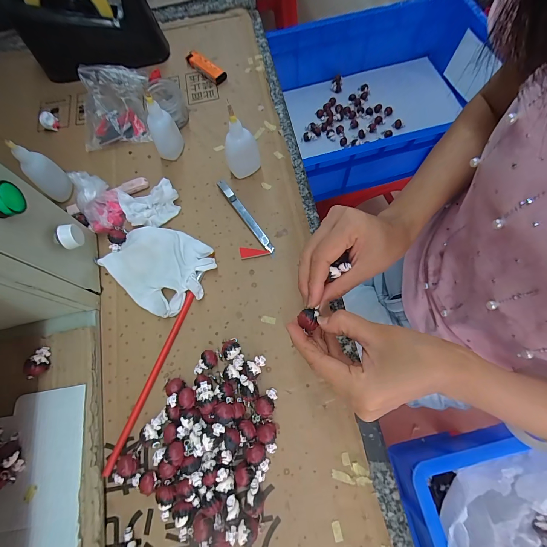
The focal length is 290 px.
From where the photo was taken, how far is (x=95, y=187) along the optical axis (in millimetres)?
380

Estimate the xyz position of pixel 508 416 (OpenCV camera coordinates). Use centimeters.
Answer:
(19.7, 12.0, 24.1)

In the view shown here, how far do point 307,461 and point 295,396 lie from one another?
0.203 ft

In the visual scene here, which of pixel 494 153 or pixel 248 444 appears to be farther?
pixel 248 444

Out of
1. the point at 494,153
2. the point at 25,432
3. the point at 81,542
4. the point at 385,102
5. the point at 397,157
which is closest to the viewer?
the point at 494,153

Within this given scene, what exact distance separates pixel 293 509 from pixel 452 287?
280mm

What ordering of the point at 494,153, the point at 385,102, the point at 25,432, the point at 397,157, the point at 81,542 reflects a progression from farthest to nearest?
1. the point at 385,102
2. the point at 397,157
3. the point at 25,432
4. the point at 81,542
5. the point at 494,153

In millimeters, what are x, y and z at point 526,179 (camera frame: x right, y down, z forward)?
(184, -69, 210)

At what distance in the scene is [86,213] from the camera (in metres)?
0.376

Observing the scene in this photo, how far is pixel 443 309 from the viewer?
0.334m

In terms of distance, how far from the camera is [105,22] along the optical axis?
0.460 m

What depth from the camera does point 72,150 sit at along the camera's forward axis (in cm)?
44.4

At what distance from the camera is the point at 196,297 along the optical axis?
34.1 cm

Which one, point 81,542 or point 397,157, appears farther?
point 397,157

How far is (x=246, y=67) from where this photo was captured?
0.483 m

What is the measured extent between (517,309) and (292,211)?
0.257 metres

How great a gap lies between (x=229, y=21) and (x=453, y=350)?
652 millimetres

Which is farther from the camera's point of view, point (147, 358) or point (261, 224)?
point (261, 224)

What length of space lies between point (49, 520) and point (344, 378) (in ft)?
1.016

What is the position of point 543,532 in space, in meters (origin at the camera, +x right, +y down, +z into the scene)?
(0.398, 0.382, 0.424)

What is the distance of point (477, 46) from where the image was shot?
714mm

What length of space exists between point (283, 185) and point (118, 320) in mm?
276

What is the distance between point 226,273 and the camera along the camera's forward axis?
0.362 meters
